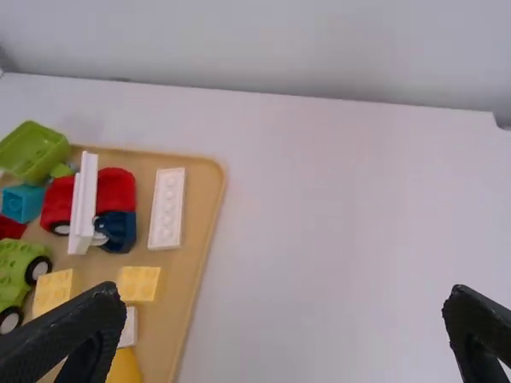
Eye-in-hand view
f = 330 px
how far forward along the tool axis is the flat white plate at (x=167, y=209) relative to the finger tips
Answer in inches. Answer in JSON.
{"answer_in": 9.4}
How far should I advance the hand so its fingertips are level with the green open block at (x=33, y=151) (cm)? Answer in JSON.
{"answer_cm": 29.1}
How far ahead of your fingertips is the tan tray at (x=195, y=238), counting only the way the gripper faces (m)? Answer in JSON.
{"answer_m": 0.218}
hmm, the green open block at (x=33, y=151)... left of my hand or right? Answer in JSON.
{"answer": "left"}
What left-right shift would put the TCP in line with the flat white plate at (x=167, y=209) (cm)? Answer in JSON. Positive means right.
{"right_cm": -12.3}
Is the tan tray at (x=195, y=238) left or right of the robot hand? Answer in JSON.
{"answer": "left"}
